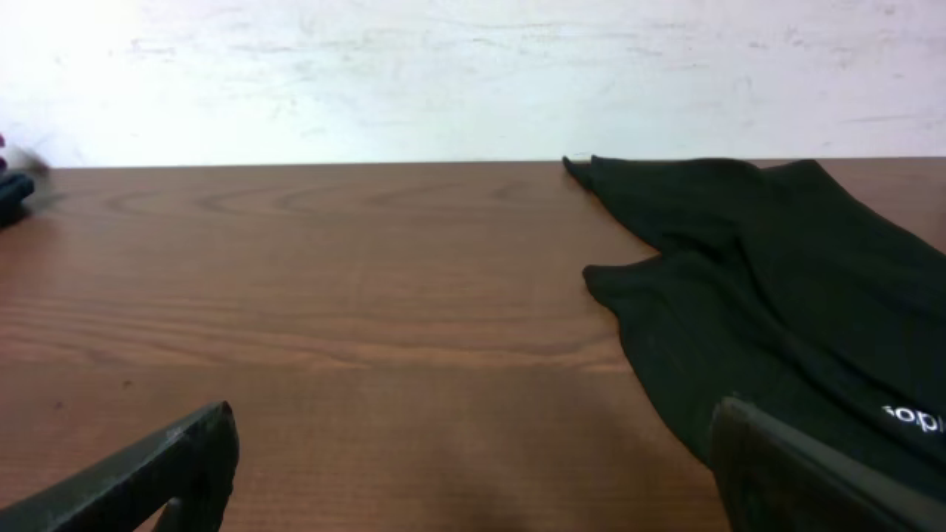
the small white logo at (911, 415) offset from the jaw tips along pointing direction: 13.9 cm.
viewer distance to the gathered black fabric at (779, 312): 33.9 cm.
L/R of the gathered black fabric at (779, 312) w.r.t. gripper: Right.
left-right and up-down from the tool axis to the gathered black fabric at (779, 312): Right by 22.0 cm, then down by 10.1 cm.
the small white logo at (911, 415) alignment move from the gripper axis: Right by 24.9 cm, then down by 11.9 cm.
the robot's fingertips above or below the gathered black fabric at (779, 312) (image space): Below.
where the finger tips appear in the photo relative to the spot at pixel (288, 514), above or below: Above.
